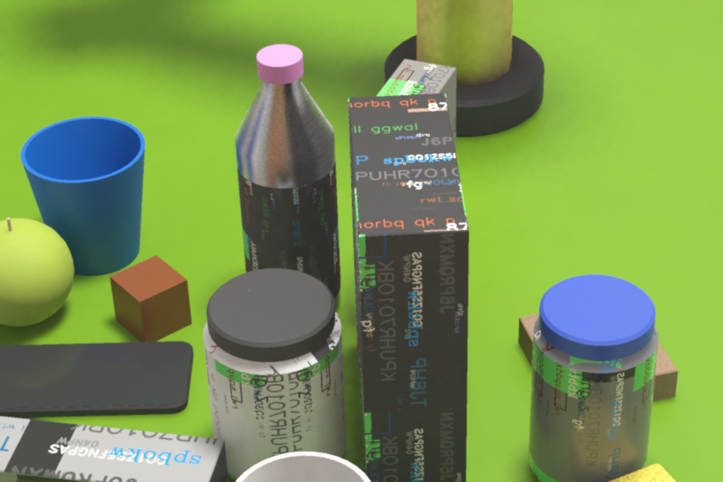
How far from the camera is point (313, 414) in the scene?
101.9 centimetres

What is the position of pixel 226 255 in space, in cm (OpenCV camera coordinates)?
(-10.2, 1.1, 126.3)

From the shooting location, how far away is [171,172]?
135.9cm

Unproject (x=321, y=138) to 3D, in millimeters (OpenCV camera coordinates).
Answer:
(-27, -68, 1114)

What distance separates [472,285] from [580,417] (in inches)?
9.64

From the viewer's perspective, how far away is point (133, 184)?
1213mm

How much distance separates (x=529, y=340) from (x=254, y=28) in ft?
1.759

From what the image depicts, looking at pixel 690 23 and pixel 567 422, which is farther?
pixel 690 23

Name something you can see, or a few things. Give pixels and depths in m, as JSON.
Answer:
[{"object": "cube", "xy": [151, 300], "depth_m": 1.159}, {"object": "cup", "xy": [93, 204], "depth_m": 1.198}]

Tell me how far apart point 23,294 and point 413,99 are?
0.312 meters

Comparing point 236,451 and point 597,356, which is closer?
point 597,356

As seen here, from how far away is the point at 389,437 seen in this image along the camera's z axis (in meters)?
1.019

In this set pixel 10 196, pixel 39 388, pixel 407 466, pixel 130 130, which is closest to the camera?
pixel 407 466

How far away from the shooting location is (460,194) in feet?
3.157

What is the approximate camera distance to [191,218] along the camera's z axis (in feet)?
4.281

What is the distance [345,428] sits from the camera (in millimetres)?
1067

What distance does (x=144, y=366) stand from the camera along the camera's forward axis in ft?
3.758

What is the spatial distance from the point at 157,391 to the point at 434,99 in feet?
0.897
